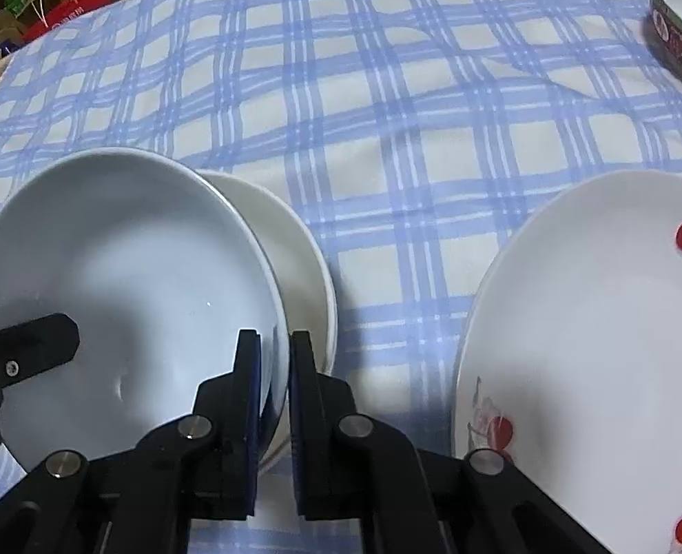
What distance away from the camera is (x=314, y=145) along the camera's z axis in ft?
0.707

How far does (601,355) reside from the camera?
6.38 inches

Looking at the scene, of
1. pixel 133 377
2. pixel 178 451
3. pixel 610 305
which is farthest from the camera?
pixel 610 305

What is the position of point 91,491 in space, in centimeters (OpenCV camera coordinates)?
(-4.3, 4.1, 6.0)

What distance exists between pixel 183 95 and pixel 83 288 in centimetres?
18.4

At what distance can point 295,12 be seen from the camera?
0.908 feet

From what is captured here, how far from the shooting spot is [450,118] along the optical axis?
208 mm

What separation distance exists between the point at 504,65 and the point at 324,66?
11.2 cm

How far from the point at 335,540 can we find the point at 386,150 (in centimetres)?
18.6

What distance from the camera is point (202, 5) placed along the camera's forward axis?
11.61 inches

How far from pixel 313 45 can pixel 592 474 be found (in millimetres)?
295

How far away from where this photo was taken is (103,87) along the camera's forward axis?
29.7 cm

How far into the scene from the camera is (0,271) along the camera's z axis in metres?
0.112

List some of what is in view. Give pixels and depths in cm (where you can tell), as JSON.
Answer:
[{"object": "large pale-blue bowl", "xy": [129, 274], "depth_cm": 14.1}, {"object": "plain white plate", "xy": [293, 260]}]

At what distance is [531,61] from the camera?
0.231 m

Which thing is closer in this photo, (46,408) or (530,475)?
(46,408)

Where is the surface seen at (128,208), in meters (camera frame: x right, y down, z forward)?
(-0.070, -0.022, 0.127)

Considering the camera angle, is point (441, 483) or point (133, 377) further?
point (133, 377)
